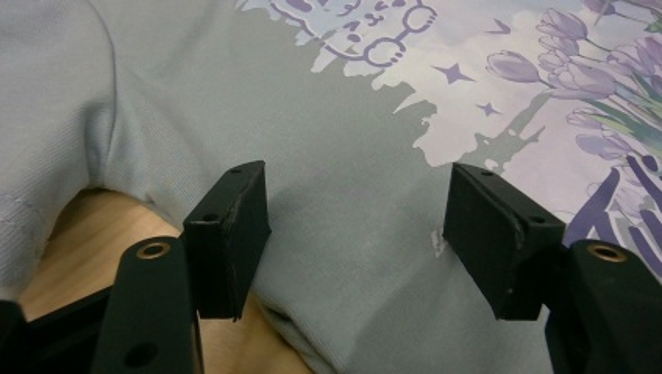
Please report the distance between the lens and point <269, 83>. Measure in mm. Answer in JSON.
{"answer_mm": 139}
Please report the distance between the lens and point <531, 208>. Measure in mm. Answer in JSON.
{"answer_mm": 74}
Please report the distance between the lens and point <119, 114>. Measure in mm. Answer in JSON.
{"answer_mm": 116}
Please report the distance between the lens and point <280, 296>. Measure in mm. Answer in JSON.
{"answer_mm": 89}
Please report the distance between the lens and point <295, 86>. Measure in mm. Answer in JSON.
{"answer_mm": 137}
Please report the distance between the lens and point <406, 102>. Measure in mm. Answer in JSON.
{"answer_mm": 135}
